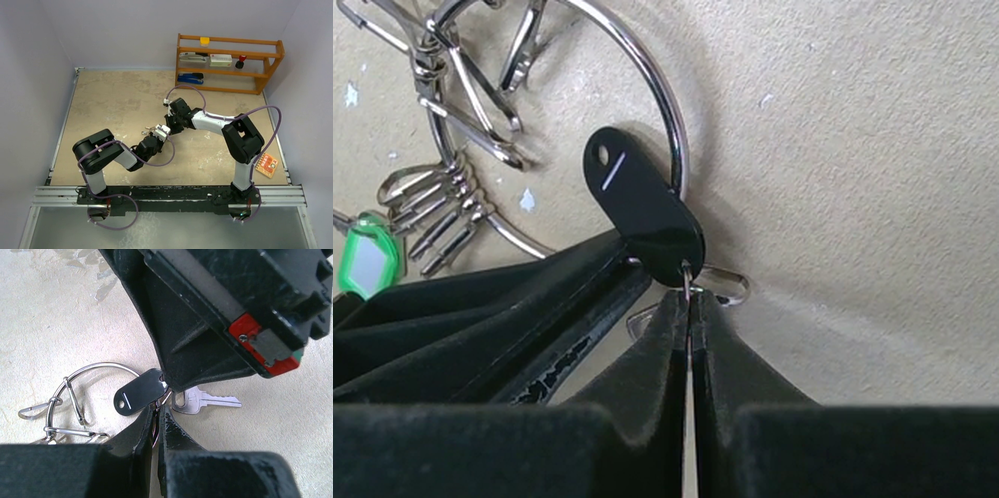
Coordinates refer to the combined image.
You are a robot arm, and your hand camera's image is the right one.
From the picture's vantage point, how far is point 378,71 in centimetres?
18.6

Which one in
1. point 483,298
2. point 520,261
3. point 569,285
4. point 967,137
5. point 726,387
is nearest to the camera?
point 726,387

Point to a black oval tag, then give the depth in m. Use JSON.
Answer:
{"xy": [646, 212], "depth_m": 0.151}

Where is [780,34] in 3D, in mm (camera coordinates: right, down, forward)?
(26, -48, 131)

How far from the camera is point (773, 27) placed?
131 mm

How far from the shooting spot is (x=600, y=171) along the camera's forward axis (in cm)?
15.4

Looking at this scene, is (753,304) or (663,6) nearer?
(663,6)

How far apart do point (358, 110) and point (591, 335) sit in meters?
0.116

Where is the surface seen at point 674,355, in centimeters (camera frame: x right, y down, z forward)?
(0.2, 1.8, 10.0)

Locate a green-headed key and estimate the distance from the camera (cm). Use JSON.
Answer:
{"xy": [366, 256], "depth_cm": 22.3}

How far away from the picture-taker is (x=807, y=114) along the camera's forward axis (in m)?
0.136

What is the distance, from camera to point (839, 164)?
0.451ft

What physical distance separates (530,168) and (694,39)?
6.5 centimetres

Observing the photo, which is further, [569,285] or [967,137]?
[569,285]

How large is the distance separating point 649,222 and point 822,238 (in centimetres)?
4.4

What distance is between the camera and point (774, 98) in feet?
0.452

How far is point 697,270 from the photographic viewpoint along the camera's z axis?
0.152 meters

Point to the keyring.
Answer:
(661,82)

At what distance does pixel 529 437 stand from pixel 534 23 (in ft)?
0.452

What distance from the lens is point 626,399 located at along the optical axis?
0.264ft
